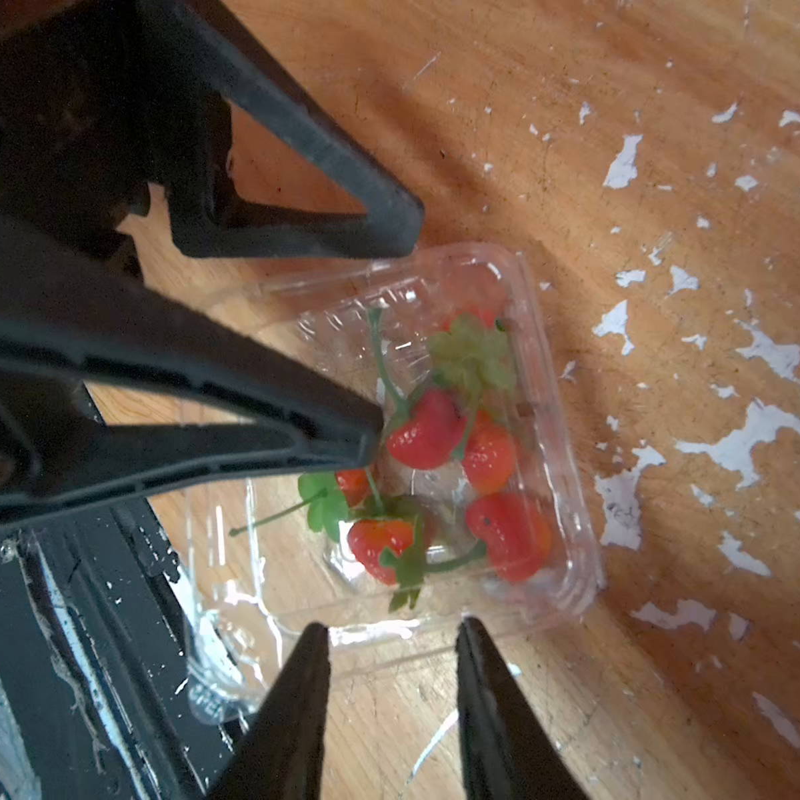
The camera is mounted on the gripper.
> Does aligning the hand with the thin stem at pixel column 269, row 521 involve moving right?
No
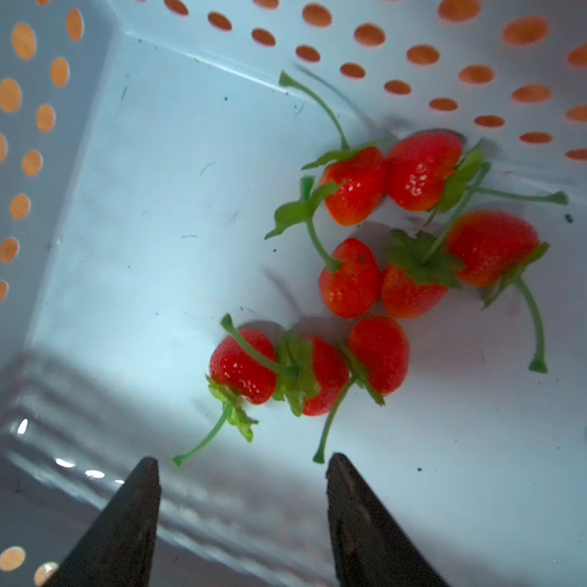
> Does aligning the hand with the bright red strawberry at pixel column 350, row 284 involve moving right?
Yes
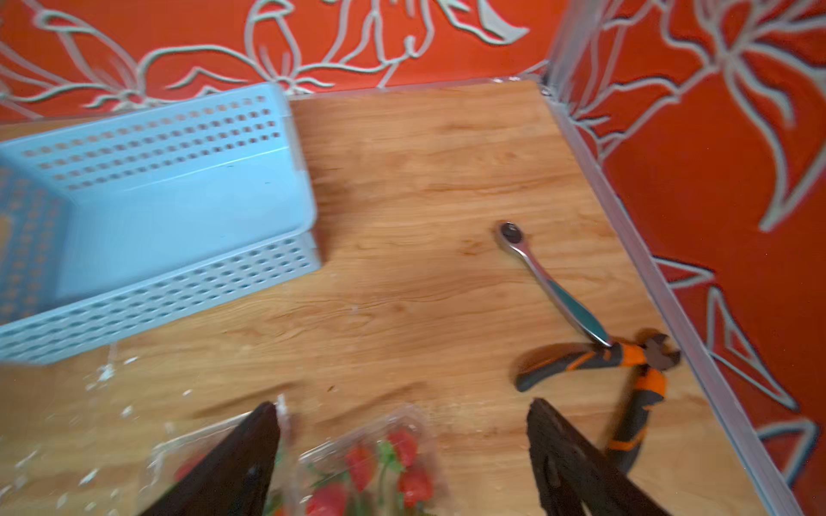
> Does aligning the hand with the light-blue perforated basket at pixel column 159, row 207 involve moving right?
No
